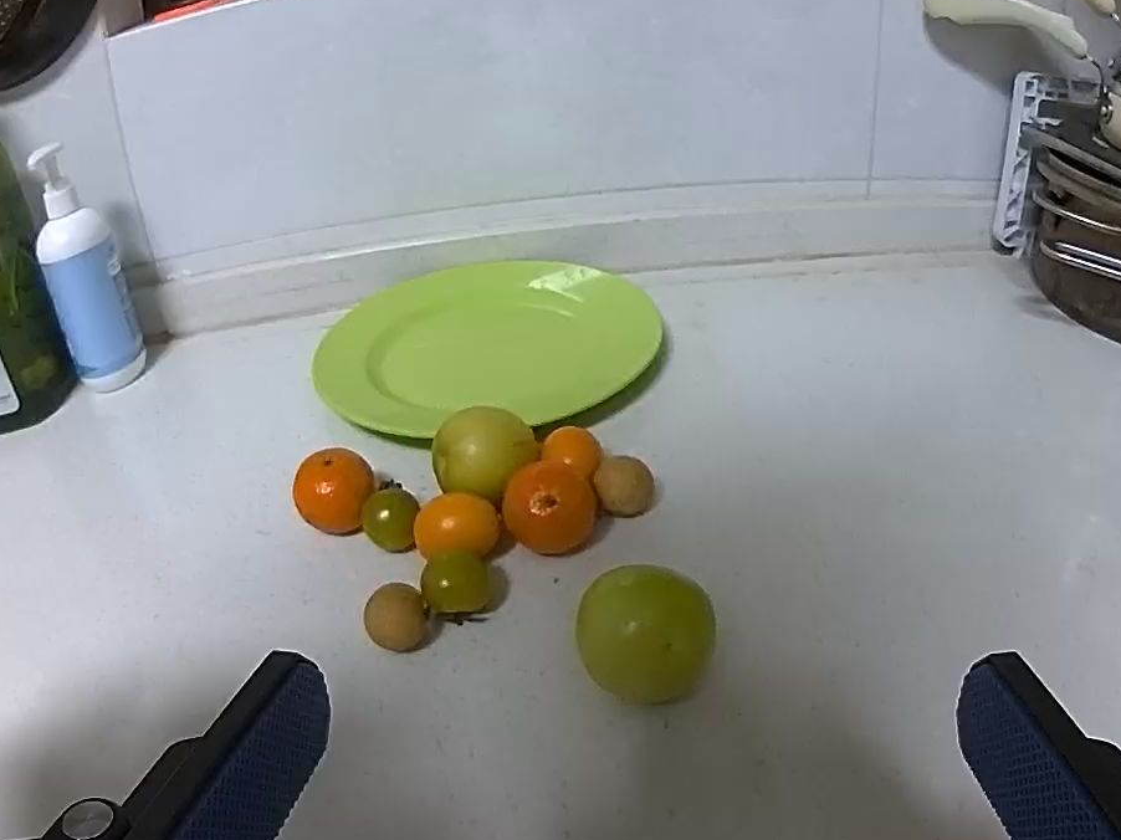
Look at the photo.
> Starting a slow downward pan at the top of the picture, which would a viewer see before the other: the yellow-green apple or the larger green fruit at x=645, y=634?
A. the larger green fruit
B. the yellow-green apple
B.
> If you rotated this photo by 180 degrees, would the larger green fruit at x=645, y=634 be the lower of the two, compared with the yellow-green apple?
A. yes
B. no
B.
